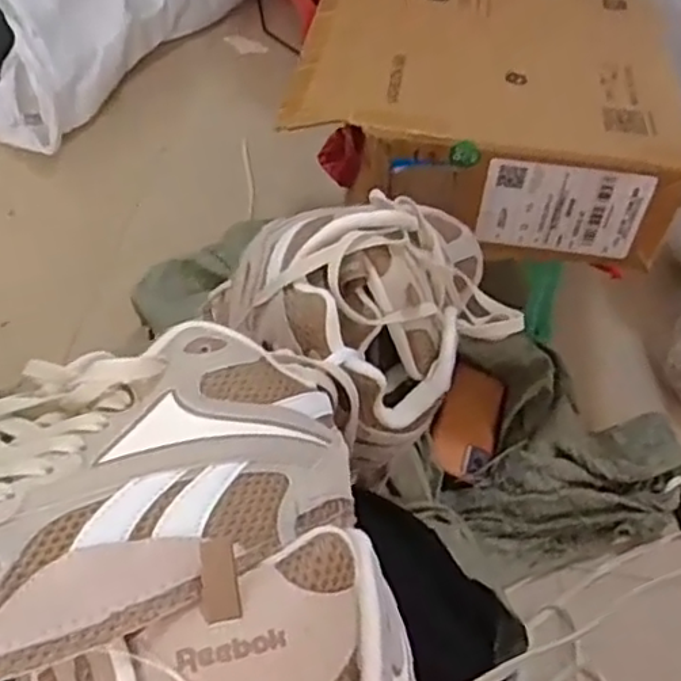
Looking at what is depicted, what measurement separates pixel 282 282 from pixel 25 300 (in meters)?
0.734

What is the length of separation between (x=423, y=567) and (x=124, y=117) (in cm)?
101.4

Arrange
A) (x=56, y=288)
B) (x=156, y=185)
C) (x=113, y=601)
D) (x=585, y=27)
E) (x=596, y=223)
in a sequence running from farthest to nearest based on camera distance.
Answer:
1. (x=156, y=185)
2. (x=56, y=288)
3. (x=585, y=27)
4. (x=596, y=223)
5. (x=113, y=601)

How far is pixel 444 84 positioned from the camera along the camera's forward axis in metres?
0.732

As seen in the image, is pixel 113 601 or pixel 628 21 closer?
pixel 113 601

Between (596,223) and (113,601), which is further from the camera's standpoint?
(596,223)

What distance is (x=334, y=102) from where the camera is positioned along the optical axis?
73.2 centimetres

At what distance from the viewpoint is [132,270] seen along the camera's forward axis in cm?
106.3

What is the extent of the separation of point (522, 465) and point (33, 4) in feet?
3.332

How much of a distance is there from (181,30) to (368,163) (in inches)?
32.03

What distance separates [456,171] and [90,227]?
61.4 cm

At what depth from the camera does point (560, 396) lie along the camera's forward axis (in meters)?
0.888

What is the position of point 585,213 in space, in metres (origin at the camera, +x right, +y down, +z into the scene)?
(0.237, -0.123, 0.723)

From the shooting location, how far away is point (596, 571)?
814 mm

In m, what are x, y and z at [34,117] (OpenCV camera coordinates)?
(-0.477, -0.349, 1.180)

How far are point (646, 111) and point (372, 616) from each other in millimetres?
615

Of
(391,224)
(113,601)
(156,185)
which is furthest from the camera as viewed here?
(156,185)

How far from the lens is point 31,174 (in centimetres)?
113.1

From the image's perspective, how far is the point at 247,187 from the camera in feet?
3.772

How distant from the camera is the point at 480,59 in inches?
30.12

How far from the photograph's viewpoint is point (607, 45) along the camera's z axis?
80.4 cm

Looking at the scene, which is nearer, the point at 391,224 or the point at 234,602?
the point at 234,602

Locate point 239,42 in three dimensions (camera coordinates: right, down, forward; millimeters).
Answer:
(-189, -559, 1400)
